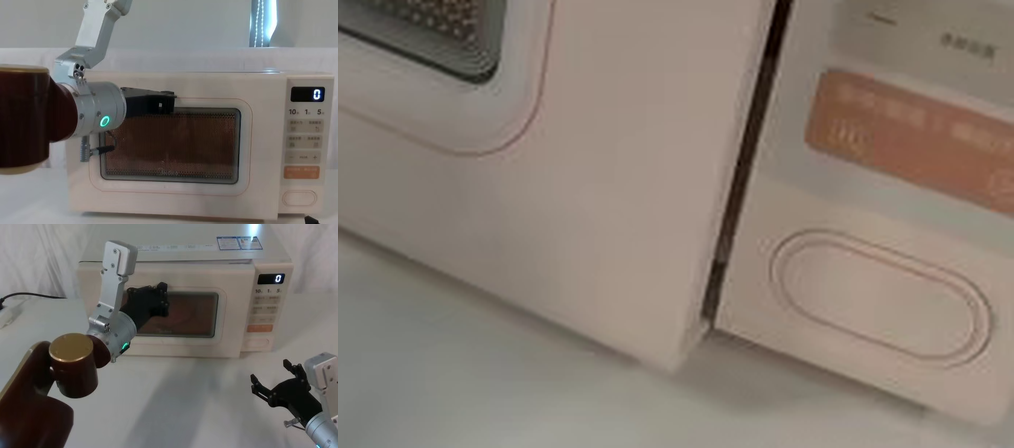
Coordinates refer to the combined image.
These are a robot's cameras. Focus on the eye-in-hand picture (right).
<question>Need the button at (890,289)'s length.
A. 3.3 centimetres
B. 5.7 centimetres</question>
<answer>B</answer>
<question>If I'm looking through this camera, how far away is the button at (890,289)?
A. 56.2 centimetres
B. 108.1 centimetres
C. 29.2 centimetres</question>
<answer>C</answer>
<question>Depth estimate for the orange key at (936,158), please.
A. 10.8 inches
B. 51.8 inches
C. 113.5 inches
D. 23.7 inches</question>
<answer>A</answer>
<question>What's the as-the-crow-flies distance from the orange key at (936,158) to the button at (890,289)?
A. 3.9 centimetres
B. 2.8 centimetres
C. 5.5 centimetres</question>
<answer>A</answer>
